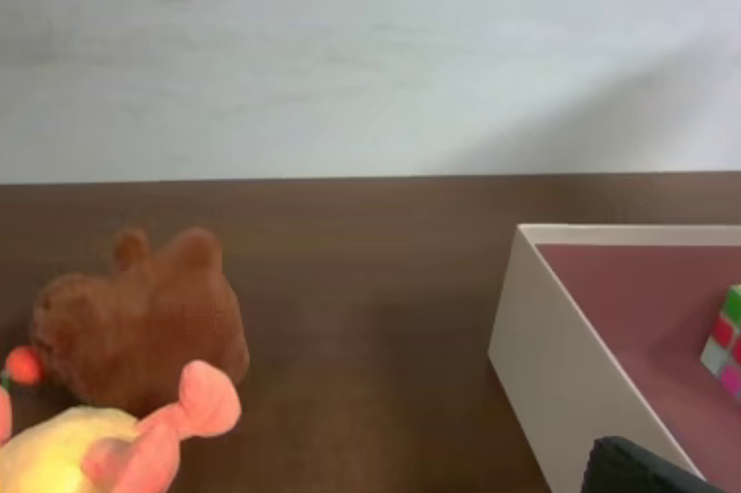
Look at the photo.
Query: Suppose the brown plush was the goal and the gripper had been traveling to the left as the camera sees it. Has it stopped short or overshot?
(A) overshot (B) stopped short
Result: (B)
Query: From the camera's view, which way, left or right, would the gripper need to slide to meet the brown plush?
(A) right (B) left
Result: (B)
